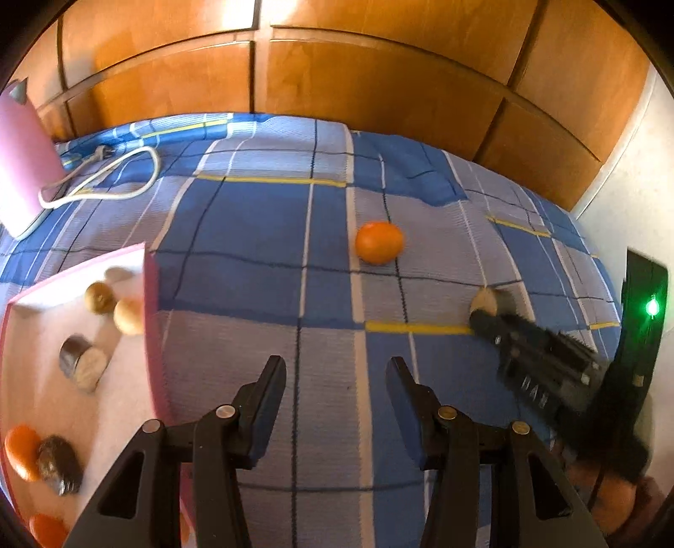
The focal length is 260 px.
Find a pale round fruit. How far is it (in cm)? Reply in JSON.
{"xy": [129, 316], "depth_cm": 12.5}
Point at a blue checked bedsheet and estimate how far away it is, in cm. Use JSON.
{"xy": [253, 219], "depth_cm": 21.2}
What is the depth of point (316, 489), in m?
0.113
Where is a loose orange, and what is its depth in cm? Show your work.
Position in the image: (379, 243)
Opposite edges: (354, 243), (405, 243)
Apparent size = 405 - 354 = 51 px
Physical size ~ 4.0 cm
Depth = focal length * physical size / apparent size = 260 * 4.0 / 51 = 20.4 cm
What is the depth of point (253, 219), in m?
0.212
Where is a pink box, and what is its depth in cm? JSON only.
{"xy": [151, 321], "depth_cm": 13.1}
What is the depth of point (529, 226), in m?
0.296
